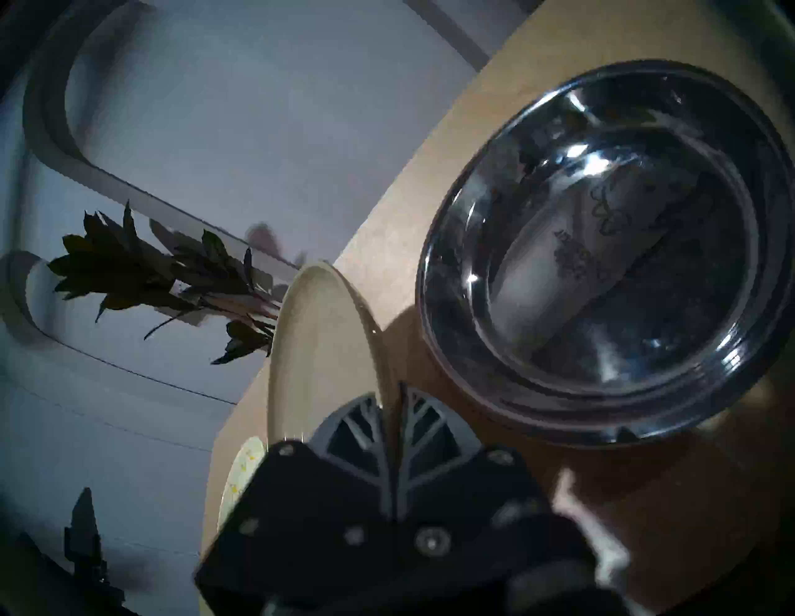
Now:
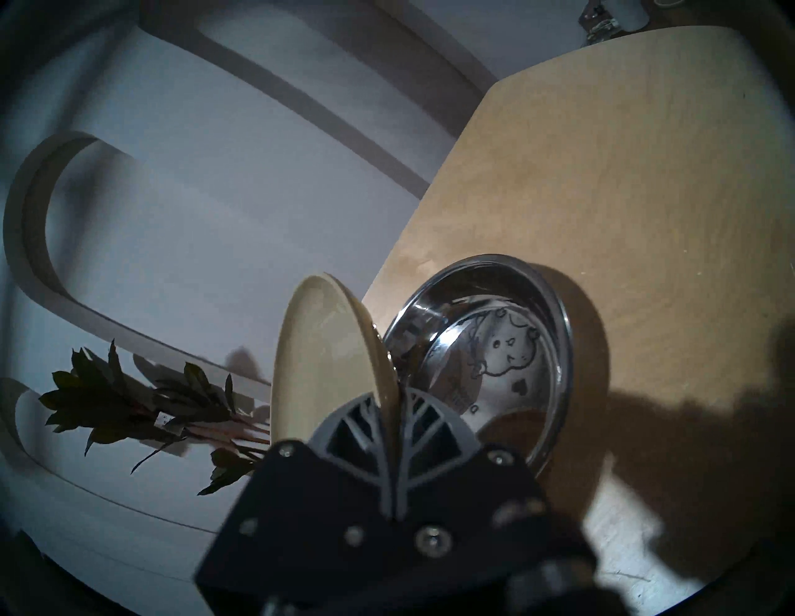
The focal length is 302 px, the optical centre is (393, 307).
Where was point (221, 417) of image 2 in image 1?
[239, 290]
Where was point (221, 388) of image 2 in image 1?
[240, 261]
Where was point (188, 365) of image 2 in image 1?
[206, 234]
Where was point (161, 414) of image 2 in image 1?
[177, 282]
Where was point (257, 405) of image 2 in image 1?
[276, 283]
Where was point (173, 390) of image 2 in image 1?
[191, 259]
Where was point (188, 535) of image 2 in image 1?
[199, 402]
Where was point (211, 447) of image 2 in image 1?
[227, 319]
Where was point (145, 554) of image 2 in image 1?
[154, 421]
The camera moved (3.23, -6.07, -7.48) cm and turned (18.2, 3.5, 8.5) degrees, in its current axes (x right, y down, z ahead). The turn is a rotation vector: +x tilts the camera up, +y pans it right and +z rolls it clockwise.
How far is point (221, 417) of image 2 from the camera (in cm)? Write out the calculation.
In image 1: (239, 290)
Lens distortion: too large to triangulate
Depth: about 134.7 cm
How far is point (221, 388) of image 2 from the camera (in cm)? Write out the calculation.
In image 1: (240, 261)
Lens distortion: small
With the camera's turn undone = (240, 261) rotated by (-18.2, -3.5, -8.5) degrees = (215, 383)
Disparity in x = 215 - 221 = -6 px, too small to triangulate
Depth: about 144.9 cm
